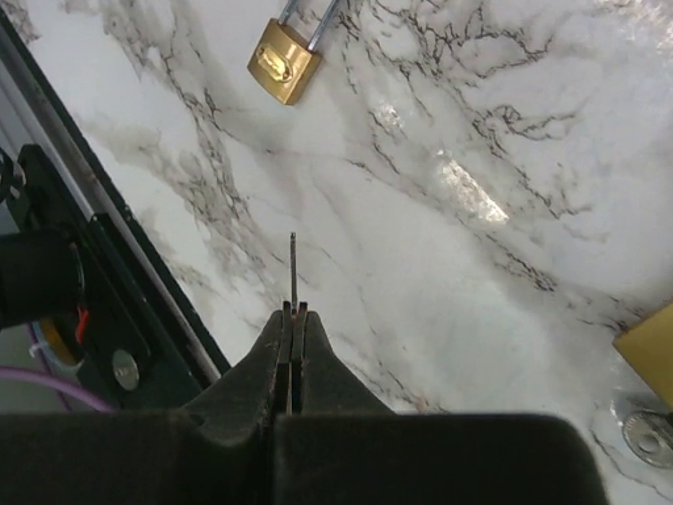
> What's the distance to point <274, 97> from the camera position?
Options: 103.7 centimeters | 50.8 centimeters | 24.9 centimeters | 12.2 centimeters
24.9 centimeters
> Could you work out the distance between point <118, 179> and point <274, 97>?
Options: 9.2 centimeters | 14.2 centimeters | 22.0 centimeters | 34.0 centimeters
14.2 centimeters
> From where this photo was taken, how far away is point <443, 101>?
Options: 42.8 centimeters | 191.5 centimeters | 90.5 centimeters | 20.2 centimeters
20.2 centimeters
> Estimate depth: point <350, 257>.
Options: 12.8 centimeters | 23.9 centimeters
23.9 centimeters
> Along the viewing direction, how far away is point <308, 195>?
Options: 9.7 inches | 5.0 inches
9.7 inches
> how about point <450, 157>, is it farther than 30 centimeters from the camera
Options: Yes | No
No
